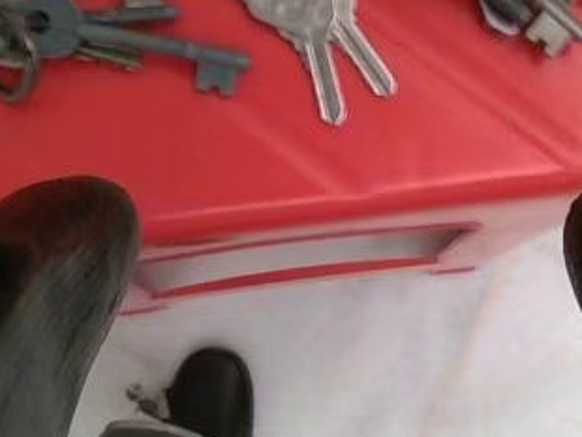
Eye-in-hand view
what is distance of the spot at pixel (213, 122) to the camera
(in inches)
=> That's 9.0in.
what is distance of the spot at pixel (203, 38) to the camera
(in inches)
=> That's 9.0in.
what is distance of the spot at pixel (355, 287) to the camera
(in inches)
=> That's 25.9in.
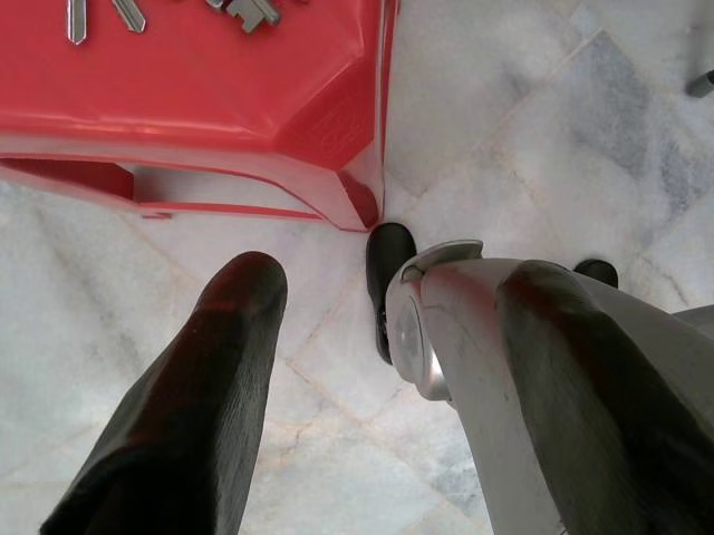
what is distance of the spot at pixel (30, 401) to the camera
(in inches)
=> That's 25.2in.
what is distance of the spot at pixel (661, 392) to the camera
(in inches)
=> That's 2.4in.
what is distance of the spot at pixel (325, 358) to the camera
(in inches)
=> That's 25.1in.
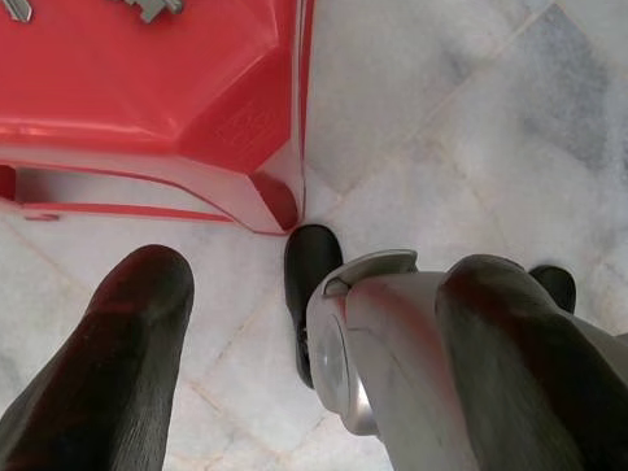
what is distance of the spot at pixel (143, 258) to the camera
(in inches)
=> That's 4.0in.
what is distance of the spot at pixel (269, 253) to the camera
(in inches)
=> That's 24.5in.
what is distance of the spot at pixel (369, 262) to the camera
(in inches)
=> That's 13.7in.
